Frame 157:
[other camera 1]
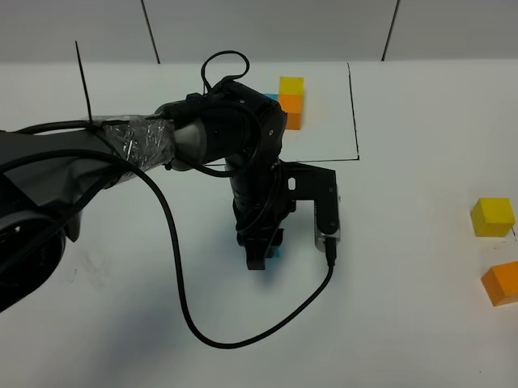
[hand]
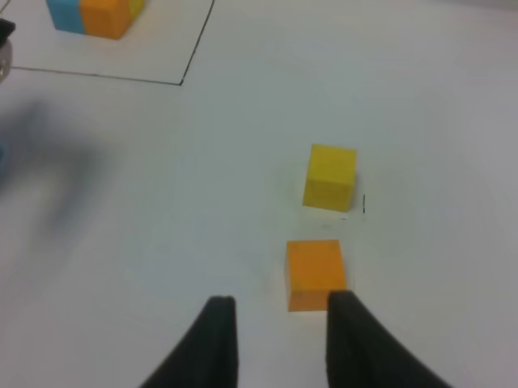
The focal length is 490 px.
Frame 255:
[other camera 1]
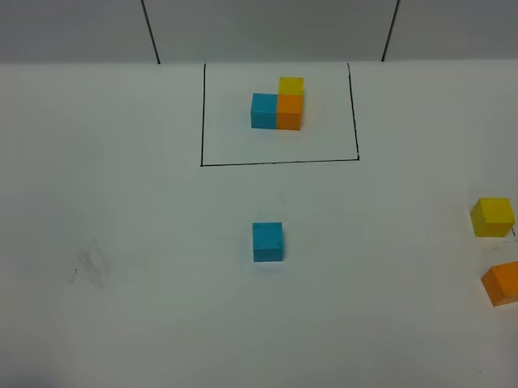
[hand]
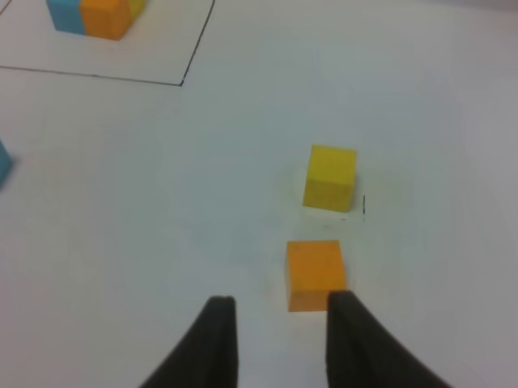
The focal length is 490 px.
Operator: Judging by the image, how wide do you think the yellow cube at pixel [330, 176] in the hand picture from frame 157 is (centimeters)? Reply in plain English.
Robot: The physical width of the yellow cube at pixel [330, 176] in the hand picture from frame 157 comes out to 4.1 cm.
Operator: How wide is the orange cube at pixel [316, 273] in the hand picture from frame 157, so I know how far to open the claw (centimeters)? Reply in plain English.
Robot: To grasp the orange cube at pixel [316, 273] in the hand picture from frame 157, the gripper must open about 4.2 cm.
